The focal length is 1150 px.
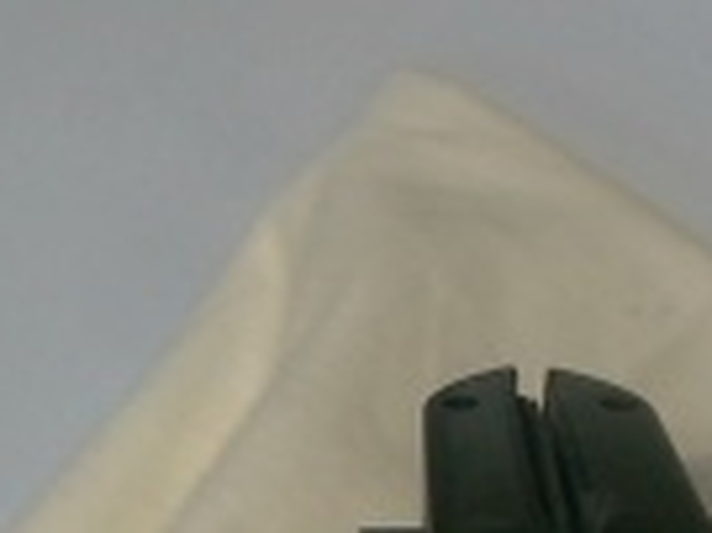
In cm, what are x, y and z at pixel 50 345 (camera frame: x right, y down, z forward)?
(-5.3, 1.4, 20.0)

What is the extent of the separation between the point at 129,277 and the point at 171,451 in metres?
0.04

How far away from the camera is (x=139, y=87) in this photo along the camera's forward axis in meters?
0.23

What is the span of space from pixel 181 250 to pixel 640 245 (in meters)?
0.08

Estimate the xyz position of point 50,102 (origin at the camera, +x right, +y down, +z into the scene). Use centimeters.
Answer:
(-6.0, -3.1, 23.4)

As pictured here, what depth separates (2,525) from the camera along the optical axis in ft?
0.59

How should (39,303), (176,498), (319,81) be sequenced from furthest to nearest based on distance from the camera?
(319,81) → (39,303) → (176,498)

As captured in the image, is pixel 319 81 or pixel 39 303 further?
pixel 319 81

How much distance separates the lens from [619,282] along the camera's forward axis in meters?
0.18

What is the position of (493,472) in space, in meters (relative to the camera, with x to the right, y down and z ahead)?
(0.011, 0.016, 0.089)

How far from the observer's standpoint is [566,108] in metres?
0.22

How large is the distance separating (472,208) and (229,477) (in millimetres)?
58

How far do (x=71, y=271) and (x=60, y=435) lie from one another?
1.31 inches

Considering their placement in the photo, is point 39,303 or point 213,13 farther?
point 213,13

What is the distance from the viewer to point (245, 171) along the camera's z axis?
0.720 ft

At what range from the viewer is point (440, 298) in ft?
0.59

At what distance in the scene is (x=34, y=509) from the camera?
0.18m

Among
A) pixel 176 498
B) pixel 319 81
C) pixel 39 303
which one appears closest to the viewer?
pixel 176 498

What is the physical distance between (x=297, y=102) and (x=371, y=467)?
0.09 metres

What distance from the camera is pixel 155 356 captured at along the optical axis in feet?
0.65

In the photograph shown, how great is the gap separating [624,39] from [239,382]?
105 mm

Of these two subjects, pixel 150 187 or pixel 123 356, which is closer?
pixel 123 356

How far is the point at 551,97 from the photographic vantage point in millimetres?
223
